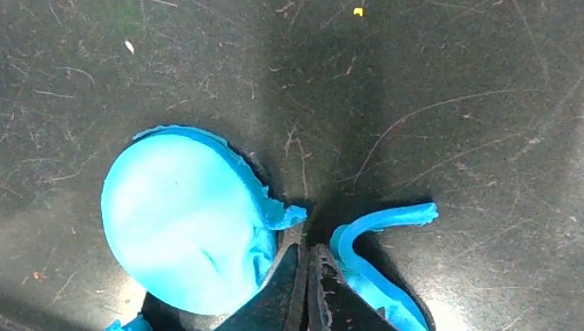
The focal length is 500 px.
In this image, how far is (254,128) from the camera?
14.4 cm

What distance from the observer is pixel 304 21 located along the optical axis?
12.8 cm

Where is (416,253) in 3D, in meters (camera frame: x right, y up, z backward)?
(0.036, -0.026, -0.143)

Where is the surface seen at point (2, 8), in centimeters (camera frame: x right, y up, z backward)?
(-8.6, 4.7, -15.5)

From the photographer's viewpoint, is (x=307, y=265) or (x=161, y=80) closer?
(x=307, y=265)

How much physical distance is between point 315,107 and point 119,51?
60 mm

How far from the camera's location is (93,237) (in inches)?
7.09

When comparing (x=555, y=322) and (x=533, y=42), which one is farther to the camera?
(x=555, y=322)

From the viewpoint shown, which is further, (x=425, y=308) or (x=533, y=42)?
(x=425, y=308)

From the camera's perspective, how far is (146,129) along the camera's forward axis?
15.5 centimetres

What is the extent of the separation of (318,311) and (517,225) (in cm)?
6.7

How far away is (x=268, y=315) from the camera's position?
9.0cm

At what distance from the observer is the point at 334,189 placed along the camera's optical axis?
143mm

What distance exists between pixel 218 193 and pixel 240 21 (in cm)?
4.9

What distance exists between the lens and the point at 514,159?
0.407 ft

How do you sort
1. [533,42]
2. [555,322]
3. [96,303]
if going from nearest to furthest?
[533,42] → [555,322] → [96,303]

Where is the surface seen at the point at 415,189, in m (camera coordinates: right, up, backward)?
(0.034, -0.007, -0.136)

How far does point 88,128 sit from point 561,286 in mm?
148

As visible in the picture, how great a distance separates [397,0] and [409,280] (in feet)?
0.258

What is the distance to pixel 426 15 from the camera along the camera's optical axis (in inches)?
4.66

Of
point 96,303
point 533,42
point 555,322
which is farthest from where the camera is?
point 96,303

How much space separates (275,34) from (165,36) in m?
0.032

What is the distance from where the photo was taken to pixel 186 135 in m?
0.146
